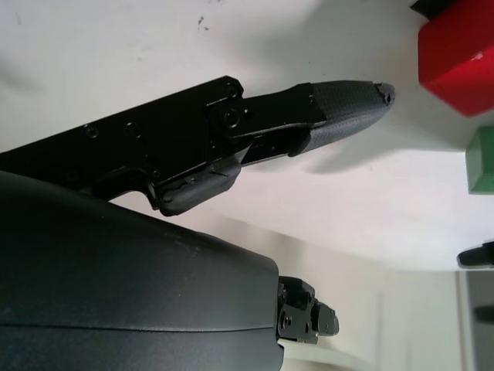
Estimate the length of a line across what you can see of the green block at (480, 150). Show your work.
Actual span: about 5.4 cm
Endpoints: (480, 127), (480, 193)
Span in the image = 193 - 127 = 66 px
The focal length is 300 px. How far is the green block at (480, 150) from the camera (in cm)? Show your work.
Distance from the camera = focal length * actual span / span in the image = 300 * 5.4 / 66 = 24.5 cm
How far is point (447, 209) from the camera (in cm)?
37.2
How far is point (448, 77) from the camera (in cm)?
16.2
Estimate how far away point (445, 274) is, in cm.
64.4
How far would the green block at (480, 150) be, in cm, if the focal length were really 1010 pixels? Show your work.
Distance from the camera = focal length * actual span / span in the image = 1010 * 5.4 / 66 = 82.6 cm
